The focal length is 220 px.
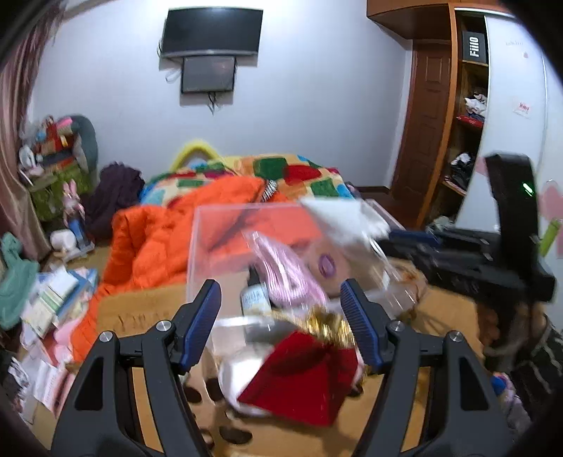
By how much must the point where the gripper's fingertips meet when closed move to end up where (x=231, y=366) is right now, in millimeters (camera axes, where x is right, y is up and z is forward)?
(-39, -76, 11)

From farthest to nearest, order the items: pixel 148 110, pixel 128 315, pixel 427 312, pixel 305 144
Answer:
pixel 305 144 → pixel 148 110 → pixel 427 312 → pixel 128 315

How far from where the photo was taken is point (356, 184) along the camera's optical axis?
2.336m

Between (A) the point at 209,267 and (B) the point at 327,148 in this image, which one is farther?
(B) the point at 327,148

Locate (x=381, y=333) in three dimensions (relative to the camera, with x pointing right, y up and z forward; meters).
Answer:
(0.038, -0.041, 0.069)

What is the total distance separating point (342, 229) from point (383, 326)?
0.138 meters

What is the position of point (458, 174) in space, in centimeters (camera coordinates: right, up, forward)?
(129.3, 38.5, 115.1)

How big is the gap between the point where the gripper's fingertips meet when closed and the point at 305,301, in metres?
0.057

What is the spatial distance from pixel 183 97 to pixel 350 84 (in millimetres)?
1474

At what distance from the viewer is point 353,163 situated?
2.161 meters

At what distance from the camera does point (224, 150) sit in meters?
1.639

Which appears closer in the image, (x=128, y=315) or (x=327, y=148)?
(x=128, y=315)

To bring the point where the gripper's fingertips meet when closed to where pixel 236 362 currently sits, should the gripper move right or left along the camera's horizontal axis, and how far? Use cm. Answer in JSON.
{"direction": "left", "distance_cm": 3.5}

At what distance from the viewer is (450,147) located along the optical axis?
3.567 feet

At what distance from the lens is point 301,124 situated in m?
1.735

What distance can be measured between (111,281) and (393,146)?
2.738 m

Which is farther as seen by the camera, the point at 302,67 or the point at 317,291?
the point at 302,67

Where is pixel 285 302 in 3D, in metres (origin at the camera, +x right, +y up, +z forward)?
(0.003, -0.061, 0.169)

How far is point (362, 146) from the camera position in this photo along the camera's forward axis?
2.072 m

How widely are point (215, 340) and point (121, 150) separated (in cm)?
178.9

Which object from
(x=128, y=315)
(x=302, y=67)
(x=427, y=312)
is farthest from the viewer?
(x=302, y=67)

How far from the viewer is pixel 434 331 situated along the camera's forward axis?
0.204 metres

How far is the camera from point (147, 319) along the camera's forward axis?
0.618ft

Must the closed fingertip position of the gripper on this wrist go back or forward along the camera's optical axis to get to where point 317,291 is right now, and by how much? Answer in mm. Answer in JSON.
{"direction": "forward", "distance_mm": 66}

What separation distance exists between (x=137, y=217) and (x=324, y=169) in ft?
2.407

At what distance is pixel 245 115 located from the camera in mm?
1537

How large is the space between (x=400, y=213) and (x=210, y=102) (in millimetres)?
2111
